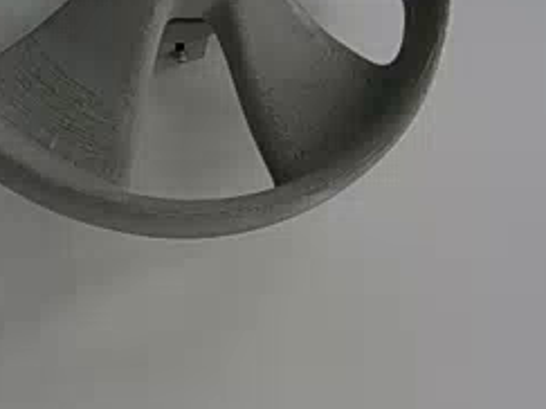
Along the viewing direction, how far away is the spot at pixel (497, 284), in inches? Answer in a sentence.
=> The camera sees the spot at pixel (497, 284) at a depth of 13.9 in.
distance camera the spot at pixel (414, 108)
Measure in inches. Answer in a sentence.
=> From the lens, the spot at pixel (414, 108) is about 9.8 in away.
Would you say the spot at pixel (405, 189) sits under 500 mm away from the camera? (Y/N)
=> Y
